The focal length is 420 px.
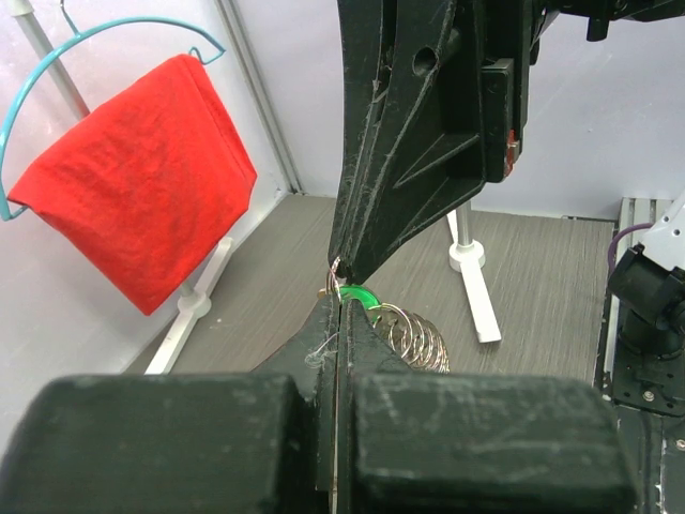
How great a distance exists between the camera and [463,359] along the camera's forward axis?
579mm

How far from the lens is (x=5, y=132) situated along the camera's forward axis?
1.478 ft

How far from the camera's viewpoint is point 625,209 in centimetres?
70.7

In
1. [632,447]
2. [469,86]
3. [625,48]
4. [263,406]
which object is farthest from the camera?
[625,48]

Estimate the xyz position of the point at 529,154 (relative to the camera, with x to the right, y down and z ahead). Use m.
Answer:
(0.337, -0.188, 0.754)

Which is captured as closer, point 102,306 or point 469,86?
point 469,86

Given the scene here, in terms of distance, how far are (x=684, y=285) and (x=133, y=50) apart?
2.704ft

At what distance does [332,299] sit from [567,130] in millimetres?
711

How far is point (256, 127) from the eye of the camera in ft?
3.141

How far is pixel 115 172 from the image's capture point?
538 mm

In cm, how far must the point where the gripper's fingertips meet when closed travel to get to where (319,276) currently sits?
63.7

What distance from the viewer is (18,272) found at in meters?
0.597

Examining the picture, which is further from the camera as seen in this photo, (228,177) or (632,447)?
(228,177)

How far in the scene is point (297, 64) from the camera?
0.850 m

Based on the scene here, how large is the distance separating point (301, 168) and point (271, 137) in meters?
0.104

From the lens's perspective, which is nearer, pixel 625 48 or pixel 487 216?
pixel 625 48

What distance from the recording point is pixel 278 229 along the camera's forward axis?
3.080 ft

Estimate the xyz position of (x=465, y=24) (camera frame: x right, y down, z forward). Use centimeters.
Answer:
(4.2, -8.1, 14.4)

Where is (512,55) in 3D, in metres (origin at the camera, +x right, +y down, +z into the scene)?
(0.064, -0.077, 0.158)

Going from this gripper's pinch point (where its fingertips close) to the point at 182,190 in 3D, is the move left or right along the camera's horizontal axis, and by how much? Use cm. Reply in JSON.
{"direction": "left", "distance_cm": 23.7}

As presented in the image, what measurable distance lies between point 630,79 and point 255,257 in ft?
2.352

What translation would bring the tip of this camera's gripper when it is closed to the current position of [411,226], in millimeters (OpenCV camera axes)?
(30, -30, 23)

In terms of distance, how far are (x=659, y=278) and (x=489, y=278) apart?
26.2 centimetres

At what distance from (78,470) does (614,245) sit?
29.96 inches

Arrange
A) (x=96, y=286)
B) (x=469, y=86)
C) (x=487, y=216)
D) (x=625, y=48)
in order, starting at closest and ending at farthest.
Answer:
1. (x=469, y=86)
2. (x=625, y=48)
3. (x=96, y=286)
4. (x=487, y=216)

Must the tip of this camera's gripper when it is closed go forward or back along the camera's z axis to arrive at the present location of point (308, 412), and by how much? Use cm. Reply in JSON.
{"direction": "back", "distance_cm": 10.4}

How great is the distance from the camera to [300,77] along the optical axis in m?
0.867
